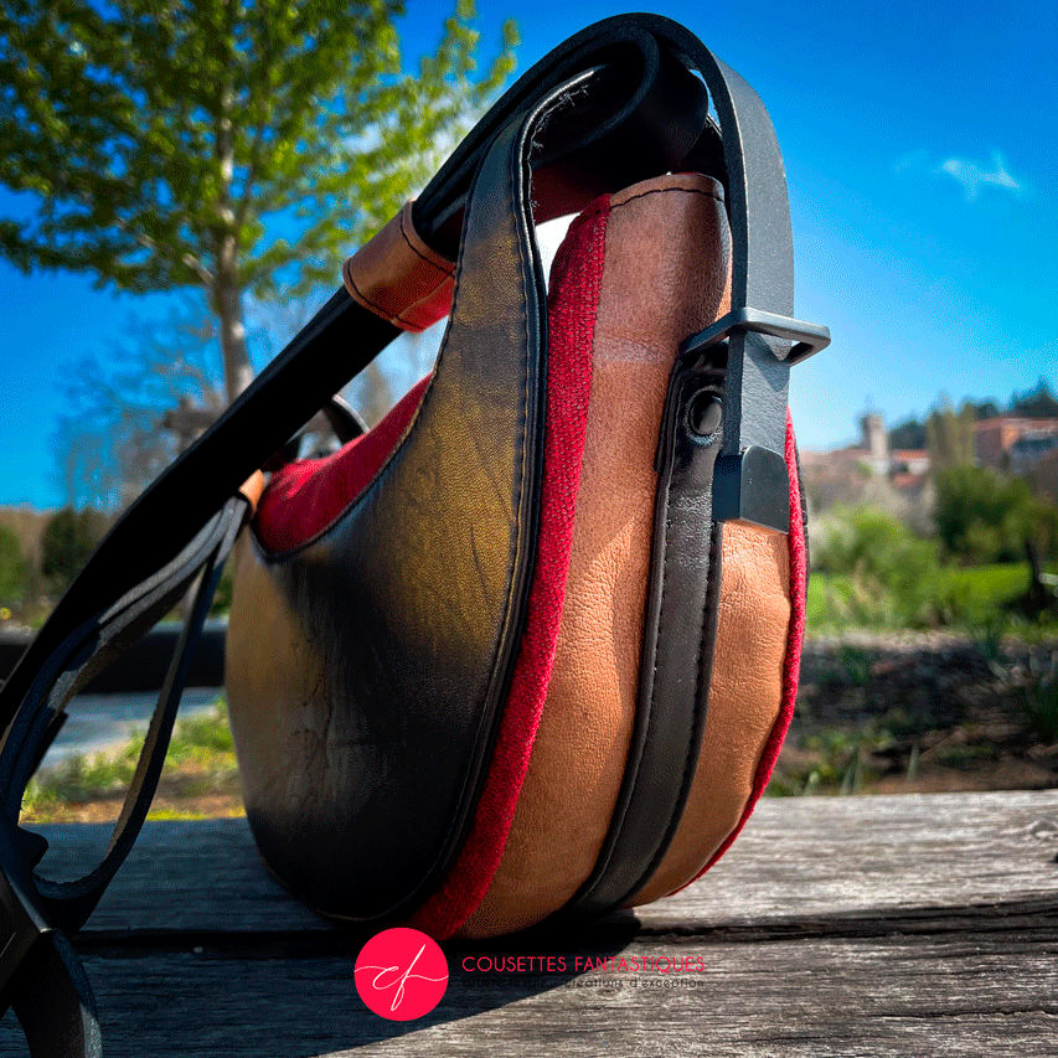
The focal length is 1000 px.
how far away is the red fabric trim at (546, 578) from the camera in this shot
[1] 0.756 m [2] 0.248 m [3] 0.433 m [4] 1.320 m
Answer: 2
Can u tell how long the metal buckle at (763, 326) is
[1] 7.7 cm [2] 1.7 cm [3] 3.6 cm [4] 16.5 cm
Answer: 3
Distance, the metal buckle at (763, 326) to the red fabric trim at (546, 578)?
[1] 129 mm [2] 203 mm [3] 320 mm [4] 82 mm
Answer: 4
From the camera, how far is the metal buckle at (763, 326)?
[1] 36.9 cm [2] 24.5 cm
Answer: 2
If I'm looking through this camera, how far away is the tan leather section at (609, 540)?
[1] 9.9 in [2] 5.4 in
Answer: 1
